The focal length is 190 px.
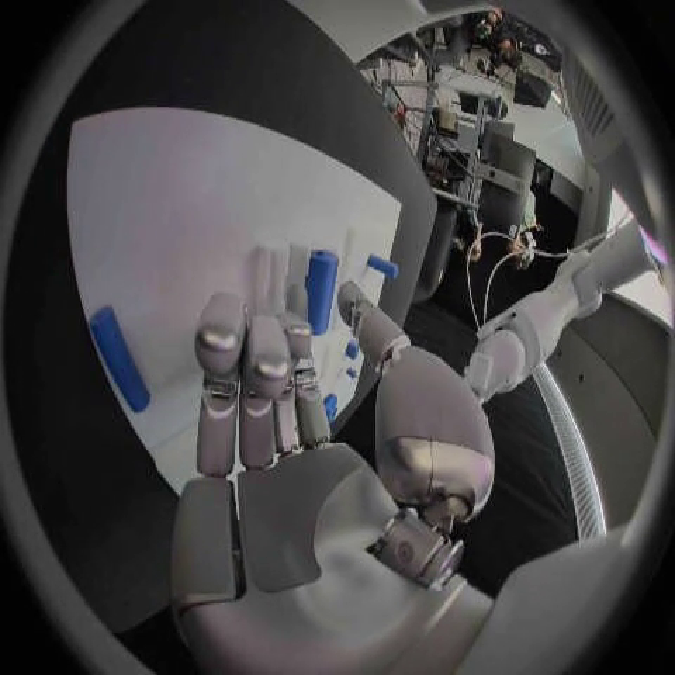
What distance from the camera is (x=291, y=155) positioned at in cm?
10.9

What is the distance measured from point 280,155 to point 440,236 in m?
1.459

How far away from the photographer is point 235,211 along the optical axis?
3.85 inches

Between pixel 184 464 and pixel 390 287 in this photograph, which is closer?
pixel 184 464

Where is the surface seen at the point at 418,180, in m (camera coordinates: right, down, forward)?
(0.178, -0.258, 0.315)

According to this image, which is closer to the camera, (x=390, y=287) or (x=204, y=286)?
(x=204, y=286)

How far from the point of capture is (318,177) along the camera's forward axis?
0.445ft

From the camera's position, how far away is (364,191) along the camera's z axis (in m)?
0.193

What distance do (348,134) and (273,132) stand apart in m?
0.085

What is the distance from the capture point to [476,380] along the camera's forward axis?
0.245 m

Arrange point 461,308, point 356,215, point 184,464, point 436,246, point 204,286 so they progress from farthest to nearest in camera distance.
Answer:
point 461,308 → point 436,246 → point 356,215 → point 184,464 → point 204,286

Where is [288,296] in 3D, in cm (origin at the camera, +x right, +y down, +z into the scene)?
(-3.9, -2.9, 16.4)

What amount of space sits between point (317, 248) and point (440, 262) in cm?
149.3

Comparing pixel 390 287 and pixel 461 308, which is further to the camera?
pixel 461 308

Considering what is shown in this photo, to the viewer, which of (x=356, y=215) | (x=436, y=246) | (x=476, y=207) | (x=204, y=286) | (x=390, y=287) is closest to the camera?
(x=204, y=286)

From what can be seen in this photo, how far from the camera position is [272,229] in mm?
124

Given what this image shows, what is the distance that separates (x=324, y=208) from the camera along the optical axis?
155mm

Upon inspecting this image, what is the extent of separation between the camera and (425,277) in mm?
1354

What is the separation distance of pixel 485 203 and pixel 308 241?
1.344 metres

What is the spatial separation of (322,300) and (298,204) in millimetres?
67

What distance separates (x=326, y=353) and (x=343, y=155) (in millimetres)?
196

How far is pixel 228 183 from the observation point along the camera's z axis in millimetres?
86

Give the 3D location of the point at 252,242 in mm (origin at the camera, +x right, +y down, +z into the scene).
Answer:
(-55, -52, 116)
